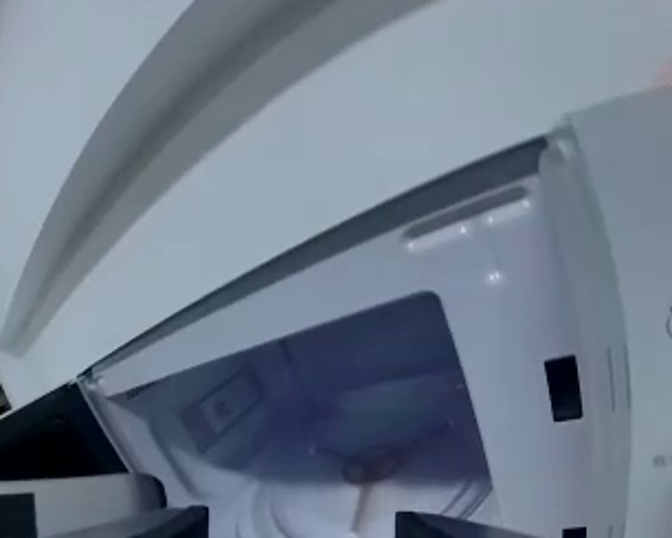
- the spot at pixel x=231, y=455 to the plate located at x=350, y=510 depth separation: 10.5cm
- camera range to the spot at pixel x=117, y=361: 20.1cm
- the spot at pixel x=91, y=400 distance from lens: 22.4cm
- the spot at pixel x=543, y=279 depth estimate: 9.0cm
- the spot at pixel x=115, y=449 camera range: 22.2cm
